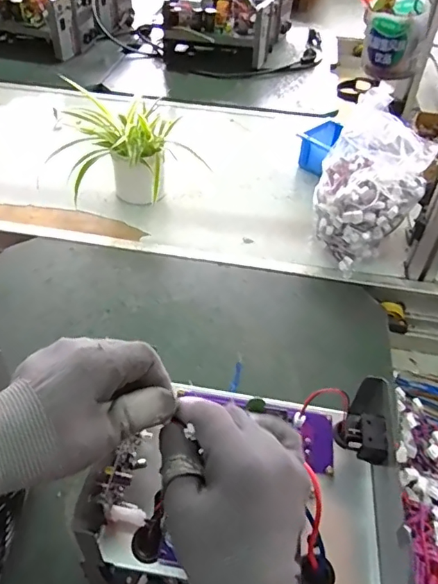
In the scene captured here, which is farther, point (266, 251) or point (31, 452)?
point (266, 251)

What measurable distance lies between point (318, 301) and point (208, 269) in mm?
174

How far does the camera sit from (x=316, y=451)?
0.416 m

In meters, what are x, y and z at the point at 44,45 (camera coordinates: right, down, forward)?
(-0.501, -0.706, 1.342)

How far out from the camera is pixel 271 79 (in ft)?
4.130

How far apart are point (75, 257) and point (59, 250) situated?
0.117ft

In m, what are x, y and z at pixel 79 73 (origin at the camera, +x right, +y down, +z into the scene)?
(-0.385, -0.604, 1.301)

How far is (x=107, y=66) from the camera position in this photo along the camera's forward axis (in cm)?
133.8

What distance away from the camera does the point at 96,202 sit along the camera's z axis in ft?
2.875

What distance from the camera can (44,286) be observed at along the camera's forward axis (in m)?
0.710

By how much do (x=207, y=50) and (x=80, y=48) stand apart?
35.7cm

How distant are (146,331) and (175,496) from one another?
387 mm

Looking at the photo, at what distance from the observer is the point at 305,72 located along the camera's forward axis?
1.294 m

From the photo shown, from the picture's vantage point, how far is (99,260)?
749 millimetres

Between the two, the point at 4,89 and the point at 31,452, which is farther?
the point at 4,89

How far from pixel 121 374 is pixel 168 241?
20.17 inches

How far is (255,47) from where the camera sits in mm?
1243

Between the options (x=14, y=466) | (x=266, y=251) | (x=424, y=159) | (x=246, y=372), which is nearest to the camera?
(x=14, y=466)

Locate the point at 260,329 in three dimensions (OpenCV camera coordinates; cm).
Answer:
(5.8, 5.1, 69.1)

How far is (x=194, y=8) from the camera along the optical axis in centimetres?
122.2

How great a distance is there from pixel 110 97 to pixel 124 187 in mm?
443

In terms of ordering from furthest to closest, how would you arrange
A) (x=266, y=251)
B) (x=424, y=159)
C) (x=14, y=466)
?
(x=266, y=251) → (x=424, y=159) → (x=14, y=466)

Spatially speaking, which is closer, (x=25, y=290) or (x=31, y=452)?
(x=31, y=452)
